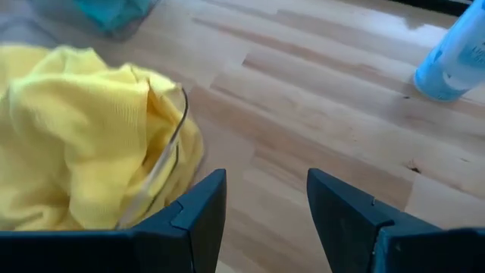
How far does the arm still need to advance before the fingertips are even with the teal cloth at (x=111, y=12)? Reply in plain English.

In the gripper's forward direction, the gap from the tips to the teal cloth at (x=111, y=12) measures 29.8 centimetres.

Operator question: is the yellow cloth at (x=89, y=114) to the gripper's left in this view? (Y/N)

Y

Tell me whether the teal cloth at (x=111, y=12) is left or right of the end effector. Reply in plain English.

Aligning the TCP with the teal cloth at (x=111, y=12) requires a shift to the left.

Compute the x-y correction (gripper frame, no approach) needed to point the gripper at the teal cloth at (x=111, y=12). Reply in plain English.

The in-plane displacement from the gripper axis to the teal cloth at (x=111, y=12) amounts to 20.8 centimetres to the left and 10.1 centimetres up.

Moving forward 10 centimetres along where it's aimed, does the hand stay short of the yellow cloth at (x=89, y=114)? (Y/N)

N

